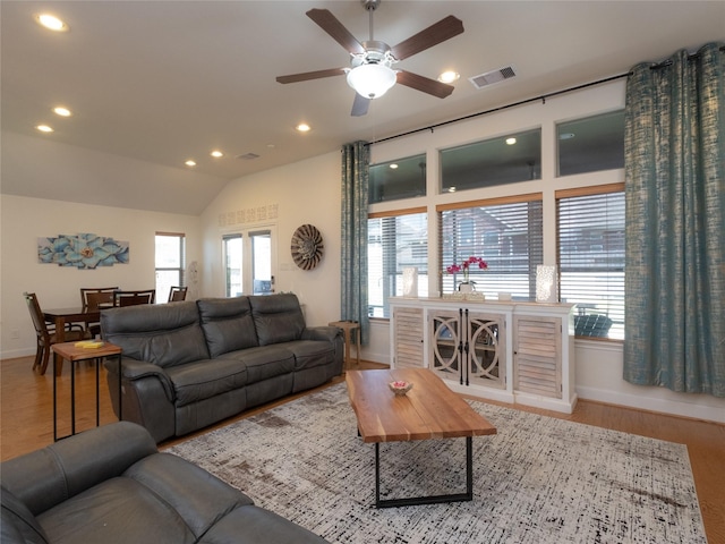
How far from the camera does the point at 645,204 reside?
10.2 feet

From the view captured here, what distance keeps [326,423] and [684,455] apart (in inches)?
100

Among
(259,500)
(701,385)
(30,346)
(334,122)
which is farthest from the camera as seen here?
(30,346)

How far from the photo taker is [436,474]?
2.20 meters

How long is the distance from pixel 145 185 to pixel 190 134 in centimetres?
237

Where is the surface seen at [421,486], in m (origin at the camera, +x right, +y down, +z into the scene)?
(0.35, 1.25, 2.07)

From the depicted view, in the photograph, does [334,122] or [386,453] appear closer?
[386,453]

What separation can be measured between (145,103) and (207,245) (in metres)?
4.19

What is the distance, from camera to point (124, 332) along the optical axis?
3.05 meters

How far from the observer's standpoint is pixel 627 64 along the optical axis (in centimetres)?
316

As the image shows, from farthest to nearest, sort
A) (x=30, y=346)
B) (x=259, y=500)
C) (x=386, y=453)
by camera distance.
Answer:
(x=30, y=346) → (x=386, y=453) → (x=259, y=500)

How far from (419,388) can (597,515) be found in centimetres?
114

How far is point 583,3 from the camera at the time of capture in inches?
94.8

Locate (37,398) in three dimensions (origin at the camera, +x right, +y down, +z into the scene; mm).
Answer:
(-3301, 1285, 3637)

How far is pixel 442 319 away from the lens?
382 cm

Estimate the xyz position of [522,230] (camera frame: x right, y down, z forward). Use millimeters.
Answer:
(1776, -458, 3961)

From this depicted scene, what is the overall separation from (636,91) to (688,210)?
3.79 feet

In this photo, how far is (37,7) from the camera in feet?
7.80

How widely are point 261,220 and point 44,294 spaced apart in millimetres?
3583

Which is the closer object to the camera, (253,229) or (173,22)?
(173,22)

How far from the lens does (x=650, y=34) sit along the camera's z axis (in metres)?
2.75

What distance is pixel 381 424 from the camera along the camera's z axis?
1.91 metres

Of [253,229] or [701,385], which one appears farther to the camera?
[253,229]
